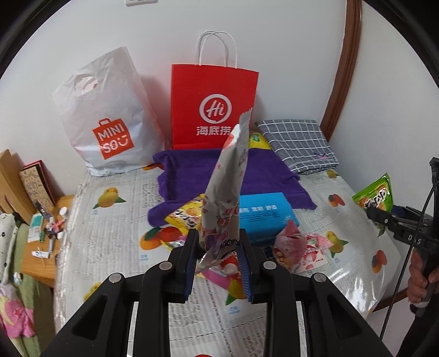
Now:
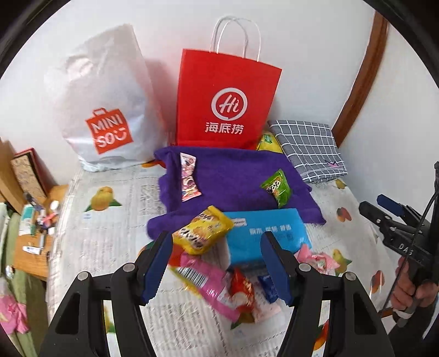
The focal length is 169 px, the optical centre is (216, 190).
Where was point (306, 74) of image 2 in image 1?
[286, 75]
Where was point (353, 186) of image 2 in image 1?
[345, 174]
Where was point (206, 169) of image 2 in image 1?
[199, 167]
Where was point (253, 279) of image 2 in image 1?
hidden
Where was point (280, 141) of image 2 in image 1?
[268, 138]
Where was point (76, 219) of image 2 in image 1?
[85, 215]
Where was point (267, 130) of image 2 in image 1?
[255, 130]
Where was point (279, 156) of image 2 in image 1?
[267, 152]
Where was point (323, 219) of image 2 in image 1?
[313, 203]
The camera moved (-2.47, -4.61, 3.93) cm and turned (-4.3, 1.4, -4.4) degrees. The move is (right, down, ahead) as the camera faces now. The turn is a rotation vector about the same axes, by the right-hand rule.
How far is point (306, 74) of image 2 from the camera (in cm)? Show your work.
In image 1: (286, 75)
Lens distortion: too large to triangulate
Depth by eye ≈ 40.0 cm
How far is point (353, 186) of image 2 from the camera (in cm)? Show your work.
In image 1: (345, 174)
Lens distortion: too large to triangulate
Depth by eye ≈ 58.3 cm
